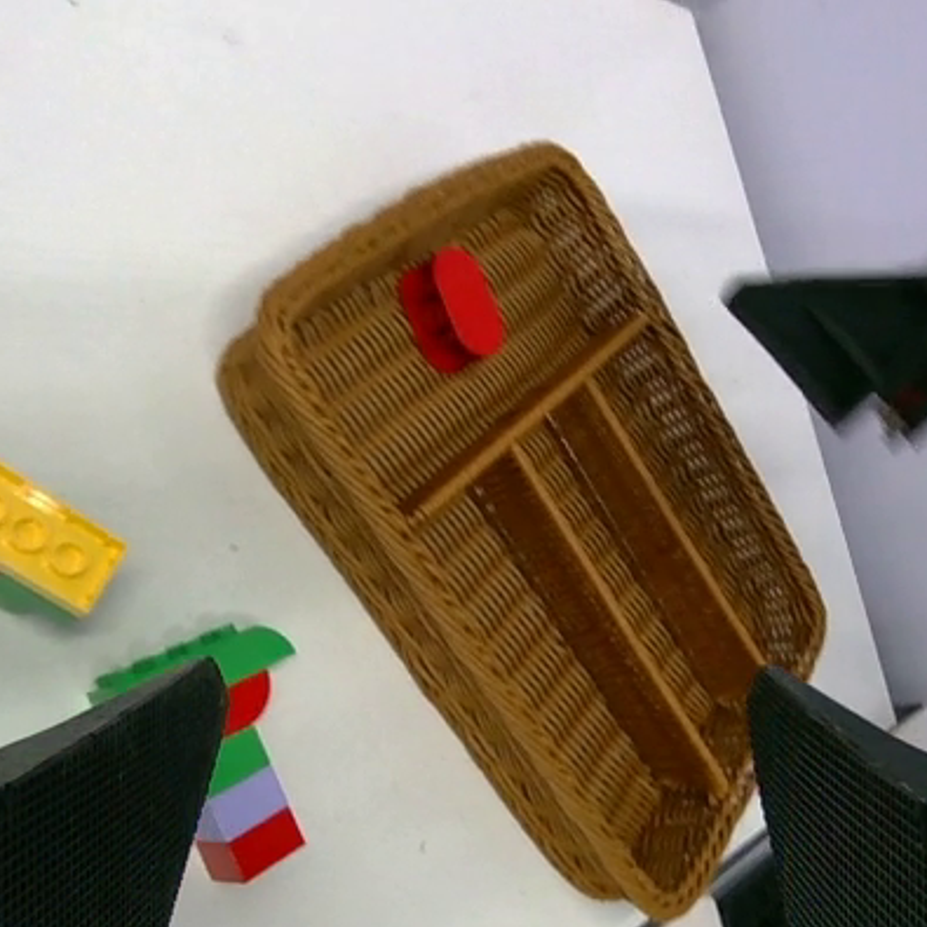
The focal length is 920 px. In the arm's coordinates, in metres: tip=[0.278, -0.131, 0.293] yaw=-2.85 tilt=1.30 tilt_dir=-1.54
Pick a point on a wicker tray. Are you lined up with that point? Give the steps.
Wicker tray: pixel (550, 519)
Spot straight below the gripper: (12, 778)
Error right in the image: about 0.233 m
Error up in the image: about 0.153 m
Image right, in the arm's axes = (cos(yaw), sin(yaw)) = (cos(-2.85), sin(-2.85)) = (-0.958, -0.287)
Image up, in the arm's axes = (-sin(yaw), cos(yaw)) = (0.287, -0.958)
Move = error right * image right + error up * image up = 0.233 * (-0.958, -0.287) + 0.153 * (0.287, -0.958) = (-0.179, -0.213) m
Goal = tip + move = (0.278, -0.131) + (-0.179, -0.213) = (0.099, -0.344) m
Distance to move = sqrt((-0.179)^2 + (-0.213)^2) = 0.278 m
Lined up (within 0.02 m)? 0.278 >= 0.02, so no
